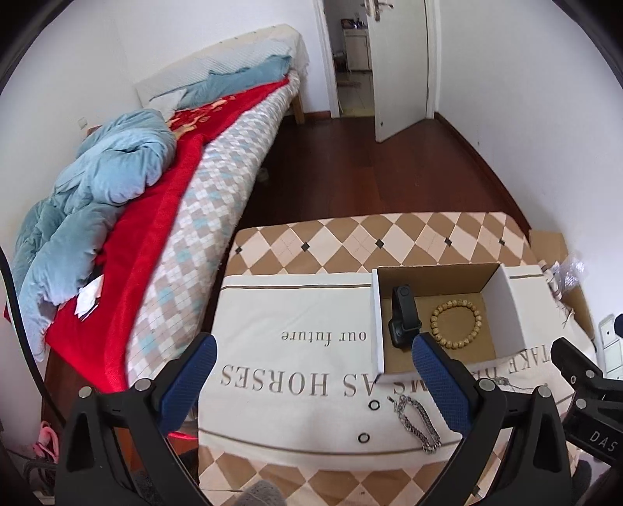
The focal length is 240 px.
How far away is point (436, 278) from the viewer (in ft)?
0.894

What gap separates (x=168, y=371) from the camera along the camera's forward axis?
0.072 meters

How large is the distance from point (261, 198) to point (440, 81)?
1.779m

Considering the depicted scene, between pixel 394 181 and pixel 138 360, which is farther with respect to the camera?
pixel 394 181

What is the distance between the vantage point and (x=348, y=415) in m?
0.236

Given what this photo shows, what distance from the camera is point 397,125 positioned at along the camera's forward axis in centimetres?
146.4

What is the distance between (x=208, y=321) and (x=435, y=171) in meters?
1.365

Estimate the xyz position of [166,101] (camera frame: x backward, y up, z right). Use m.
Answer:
(-1.348, 1.338, -1.212)

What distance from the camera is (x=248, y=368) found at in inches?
11.26

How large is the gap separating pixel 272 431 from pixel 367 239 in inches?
12.38

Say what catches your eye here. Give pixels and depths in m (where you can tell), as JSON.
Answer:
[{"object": "thick silver chain", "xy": [418, 426]}, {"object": "wooden bead bracelet", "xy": [455, 323]}, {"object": "open cardboard box", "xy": [379, 323], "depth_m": 0.227}, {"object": "black smartwatch", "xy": [403, 315], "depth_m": 0.248}, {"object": "open white door", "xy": [401, 66]}, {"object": "bed", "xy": [175, 233], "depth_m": 0.435}]

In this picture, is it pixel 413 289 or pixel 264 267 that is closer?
pixel 413 289

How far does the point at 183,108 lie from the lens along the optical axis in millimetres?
1323

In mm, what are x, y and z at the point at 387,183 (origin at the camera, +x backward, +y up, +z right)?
(-1159, 418, 387)

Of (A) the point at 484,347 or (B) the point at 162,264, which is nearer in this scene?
(A) the point at 484,347

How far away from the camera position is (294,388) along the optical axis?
264mm

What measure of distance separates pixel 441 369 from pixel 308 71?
2.110 m

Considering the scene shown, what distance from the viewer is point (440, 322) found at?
28.1cm
